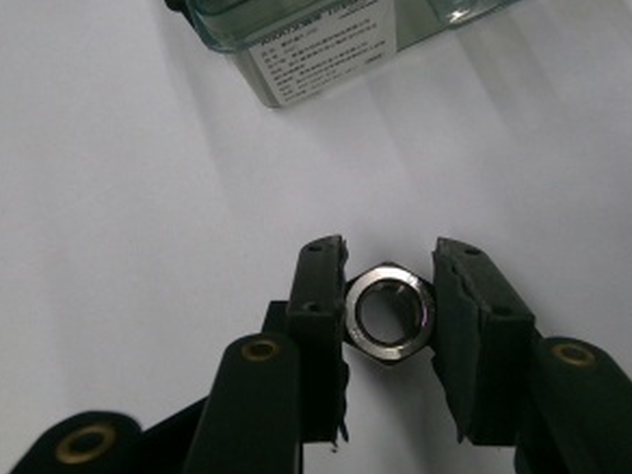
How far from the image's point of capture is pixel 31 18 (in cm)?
16.6

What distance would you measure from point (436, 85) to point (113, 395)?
0.396 feet

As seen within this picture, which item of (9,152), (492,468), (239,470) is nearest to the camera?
(239,470)

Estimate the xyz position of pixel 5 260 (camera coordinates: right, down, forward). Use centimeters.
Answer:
(-9.2, 0.7, 14.5)

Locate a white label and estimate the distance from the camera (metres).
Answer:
(321,66), 0.121 metres

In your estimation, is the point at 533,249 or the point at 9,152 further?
the point at 9,152

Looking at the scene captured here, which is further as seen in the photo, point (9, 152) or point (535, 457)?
point (9, 152)

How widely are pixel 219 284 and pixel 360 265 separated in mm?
38

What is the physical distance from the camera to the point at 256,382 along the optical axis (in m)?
0.062

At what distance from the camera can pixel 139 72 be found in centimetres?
15.1

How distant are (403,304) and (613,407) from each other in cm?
4.5

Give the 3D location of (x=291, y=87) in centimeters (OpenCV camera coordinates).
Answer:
(-0.6, -3.9, 12.5)

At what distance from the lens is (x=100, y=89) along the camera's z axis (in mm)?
152

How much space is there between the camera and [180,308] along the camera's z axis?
12.9cm

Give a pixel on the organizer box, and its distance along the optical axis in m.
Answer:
(327, 24), 0.108 m

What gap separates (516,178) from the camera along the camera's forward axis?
11.8cm

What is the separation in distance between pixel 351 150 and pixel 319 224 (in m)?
0.022

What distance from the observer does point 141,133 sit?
145mm

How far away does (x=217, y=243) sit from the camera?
0.131 m
